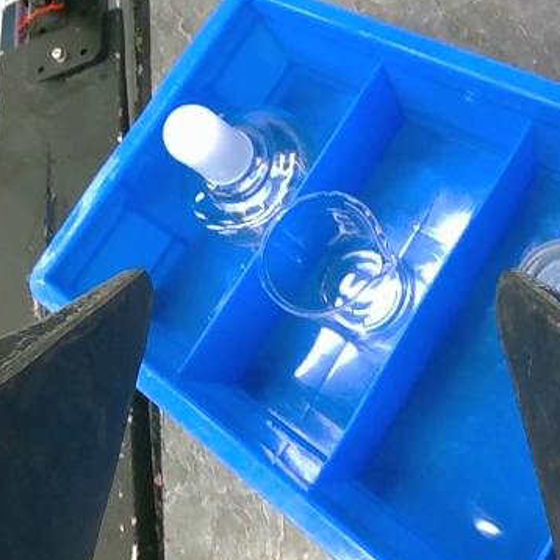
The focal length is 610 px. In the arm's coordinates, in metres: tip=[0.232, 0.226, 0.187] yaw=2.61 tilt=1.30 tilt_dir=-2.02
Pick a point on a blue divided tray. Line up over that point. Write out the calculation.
Blue divided tray: pixel (387, 441)
Where the gripper would land: (431, 382)
Gap right in the picture ≈ -0.024 m
Gap up in the picture ≈ -0.027 m
Picture right, in the arm's axes = (cos(yaw), sin(yaw)) = (cos(2.61), sin(2.61)) = (-0.862, 0.507)
Picture up, in the arm's axes = (-sin(yaw), cos(yaw)) = (-0.507, -0.862)
Move = gap right * picture right + gap up * picture up = -0.024 * (-0.862, 0.507) + (-0.027) * (-0.507, -0.862) = (0.034, 0.011) m
Goal = tip + move = (0.232, 0.226) + (0.034, 0.011) = (0.266, 0.237) m
Distance to move = sqrt(0.034^2 + 0.011^2) = 0.036 m
Lined up before moving (within 0.02 m)? 0.036 >= 0.02, so no
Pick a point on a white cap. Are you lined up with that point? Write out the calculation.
White cap: pixel (202, 141)
Where the gripper would land: (431, 382)
Gap right in the picture ≈ -0.081 m
Gap up in the picture ≈ 0.097 m
Picture right, in the arm's axes = (cos(yaw), sin(yaw)) = (cos(2.61), sin(2.61)) = (-0.862, 0.507)
Picture up, in the arm's axes = (-sin(yaw), cos(yaw)) = (-0.507, -0.862)
Move = gap right * picture right + gap up * picture up = -0.081 * (-0.862, 0.507) + 0.097 * (-0.507, -0.862) = (0.021, -0.125) m
Goal = tip + move = (0.232, 0.226) + (0.021, -0.125) = (0.253, 0.101) m
Distance to move = sqrt(0.021^2 + (-0.125)^2) = 0.127 m
Lined up (within 0.02 m)? 0.127 >= 0.02, so no
